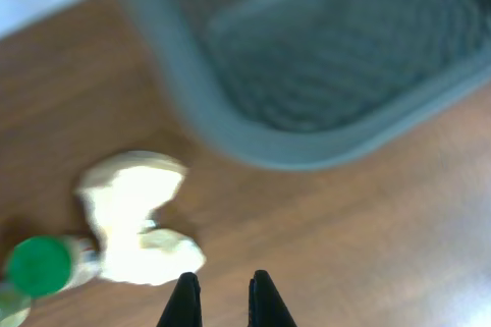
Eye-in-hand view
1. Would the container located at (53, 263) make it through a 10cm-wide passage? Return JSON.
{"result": true}
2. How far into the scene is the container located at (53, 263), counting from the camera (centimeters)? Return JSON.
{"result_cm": 36.2}
